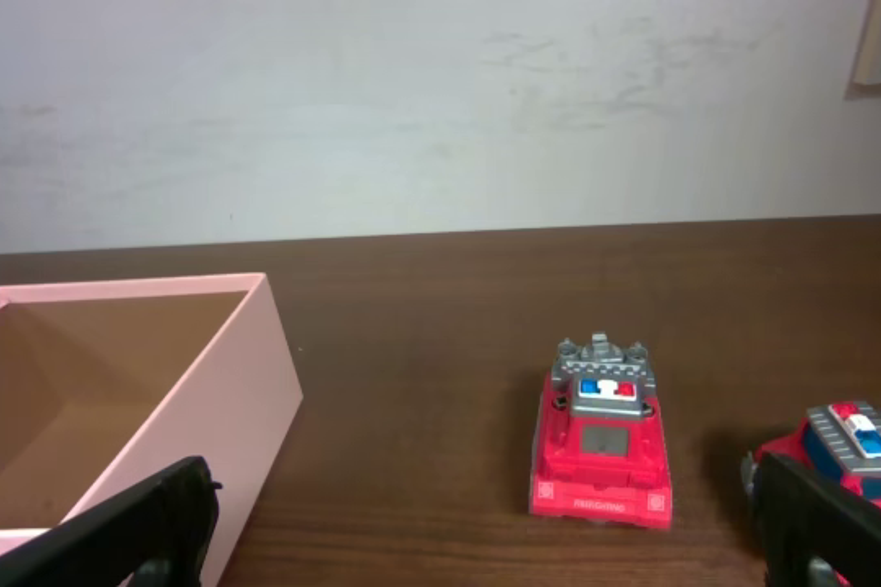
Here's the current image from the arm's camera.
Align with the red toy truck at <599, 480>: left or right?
Right

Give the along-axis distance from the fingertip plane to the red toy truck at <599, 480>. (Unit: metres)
~0.121 m

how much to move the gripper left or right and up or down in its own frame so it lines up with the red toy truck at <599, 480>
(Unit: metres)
0.061 m to the right, 0.116 m down

